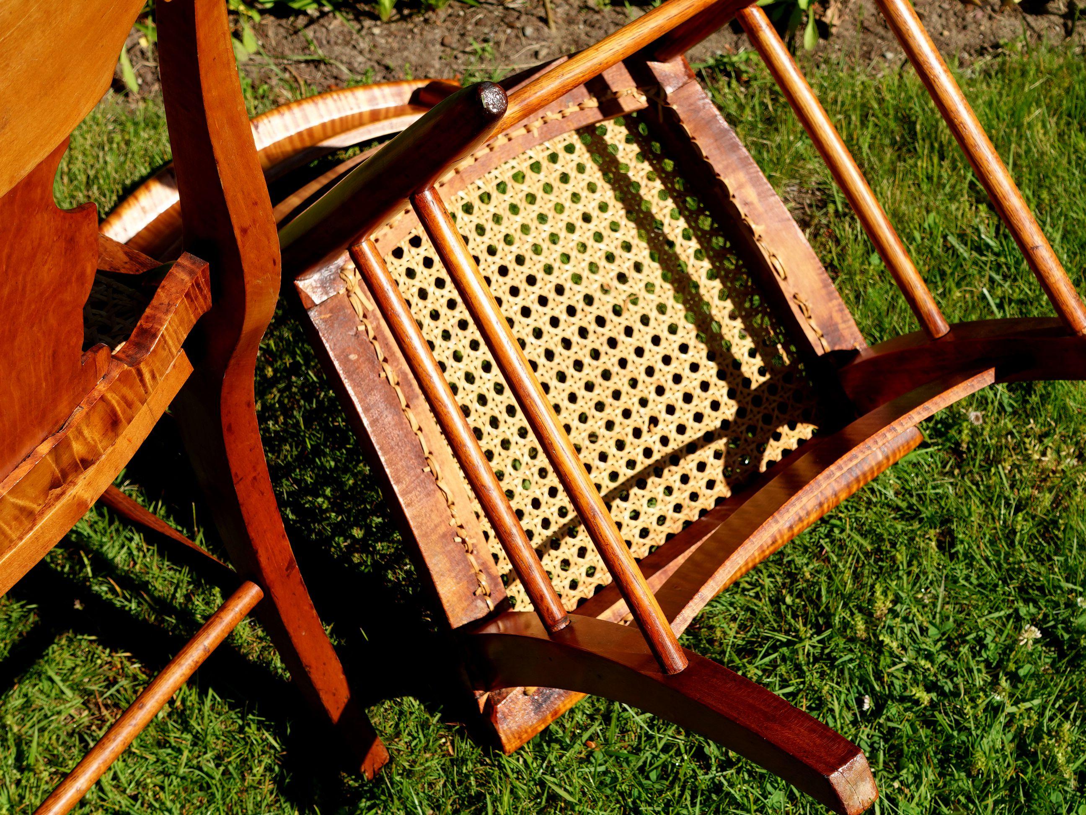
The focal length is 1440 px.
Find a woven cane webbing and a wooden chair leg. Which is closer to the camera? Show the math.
Woven cane webbing: pixel (609, 346), depth ≈ 121.4 cm
Wooden chair leg: pixel (270, 551), depth ≈ 100.4 cm
Depths: 100.4 < 121.4
Answer: wooden chair leg
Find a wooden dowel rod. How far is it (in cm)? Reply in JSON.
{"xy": [547, 428], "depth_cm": 91.6}
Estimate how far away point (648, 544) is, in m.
1.148
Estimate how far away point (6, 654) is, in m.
1.306
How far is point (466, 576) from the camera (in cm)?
107.1
